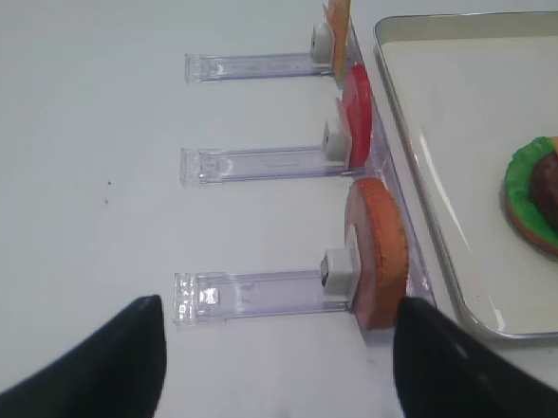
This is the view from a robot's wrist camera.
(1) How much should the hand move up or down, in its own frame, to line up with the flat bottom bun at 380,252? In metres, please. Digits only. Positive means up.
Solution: -0.046
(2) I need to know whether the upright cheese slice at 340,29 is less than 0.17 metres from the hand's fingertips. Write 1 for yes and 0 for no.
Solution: 0
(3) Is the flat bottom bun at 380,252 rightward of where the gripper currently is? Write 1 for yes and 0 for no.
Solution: 1
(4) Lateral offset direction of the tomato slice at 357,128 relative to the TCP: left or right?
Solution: right
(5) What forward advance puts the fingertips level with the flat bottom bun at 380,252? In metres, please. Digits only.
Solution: 0.124
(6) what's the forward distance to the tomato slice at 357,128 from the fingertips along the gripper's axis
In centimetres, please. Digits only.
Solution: 26.7
